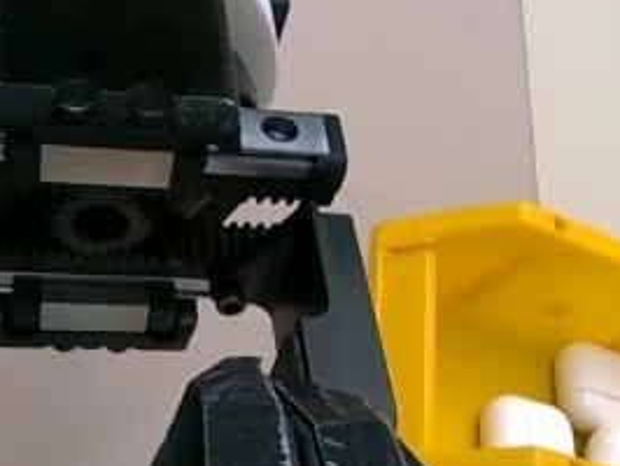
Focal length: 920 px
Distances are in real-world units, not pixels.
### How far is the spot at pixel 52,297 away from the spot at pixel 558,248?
approximately 266mm

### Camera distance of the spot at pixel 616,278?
approximately 391mm

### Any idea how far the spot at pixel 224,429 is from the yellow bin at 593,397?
approximately 361mm

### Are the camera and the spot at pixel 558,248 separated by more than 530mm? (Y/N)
N

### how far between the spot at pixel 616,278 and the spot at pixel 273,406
approximately 340mm

